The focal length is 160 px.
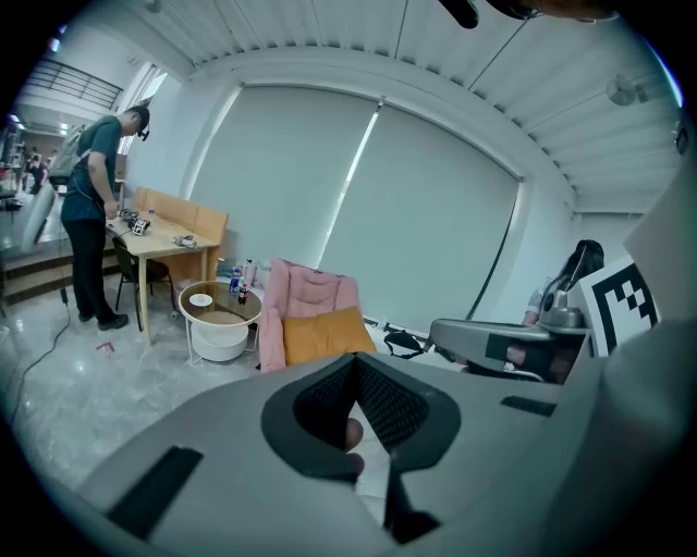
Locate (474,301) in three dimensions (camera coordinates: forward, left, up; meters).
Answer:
(1.594, -1.391, -0.288)

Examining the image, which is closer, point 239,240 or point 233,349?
point 233,349

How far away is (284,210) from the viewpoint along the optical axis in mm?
1431

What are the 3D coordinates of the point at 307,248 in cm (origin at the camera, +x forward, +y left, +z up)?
(151.2, 40.9, 26.5)

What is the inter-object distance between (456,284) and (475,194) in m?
0.965

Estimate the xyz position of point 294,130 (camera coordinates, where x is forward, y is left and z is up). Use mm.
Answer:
(1254, 556, 1449)

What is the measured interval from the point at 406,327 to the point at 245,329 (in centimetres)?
147.3

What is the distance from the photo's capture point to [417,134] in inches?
48.75

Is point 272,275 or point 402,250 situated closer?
point 272,275

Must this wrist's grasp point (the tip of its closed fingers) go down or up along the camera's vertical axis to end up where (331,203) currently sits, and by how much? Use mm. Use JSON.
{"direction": "up", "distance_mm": 720}

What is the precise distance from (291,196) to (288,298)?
98.6 cm

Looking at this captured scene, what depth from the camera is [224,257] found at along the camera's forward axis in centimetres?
150.2

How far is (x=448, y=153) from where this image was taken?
4.147ft

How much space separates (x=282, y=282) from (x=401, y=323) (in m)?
1.230

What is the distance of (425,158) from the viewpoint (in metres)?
1.291

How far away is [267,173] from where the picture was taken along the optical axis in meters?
1.345

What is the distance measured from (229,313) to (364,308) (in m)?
1.153

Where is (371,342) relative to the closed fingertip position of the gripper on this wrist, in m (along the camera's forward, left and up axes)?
(0.788, -0.112, -0.323)

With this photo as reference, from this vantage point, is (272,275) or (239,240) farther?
(239,240)

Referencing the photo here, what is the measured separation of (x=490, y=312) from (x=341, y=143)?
7.557 feet

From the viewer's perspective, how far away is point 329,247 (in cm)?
148.1

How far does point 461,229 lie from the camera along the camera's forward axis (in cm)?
142.3

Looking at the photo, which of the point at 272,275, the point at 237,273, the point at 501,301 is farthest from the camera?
the point at 501,301

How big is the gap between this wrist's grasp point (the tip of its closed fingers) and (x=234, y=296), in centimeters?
134.6

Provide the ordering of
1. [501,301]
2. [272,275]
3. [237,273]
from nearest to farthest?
[272,275] → [237,273] → [501,301]

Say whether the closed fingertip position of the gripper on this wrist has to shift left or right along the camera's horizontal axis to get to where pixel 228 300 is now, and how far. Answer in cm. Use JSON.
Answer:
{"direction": "left", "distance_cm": 93.6}

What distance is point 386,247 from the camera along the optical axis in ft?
4.822
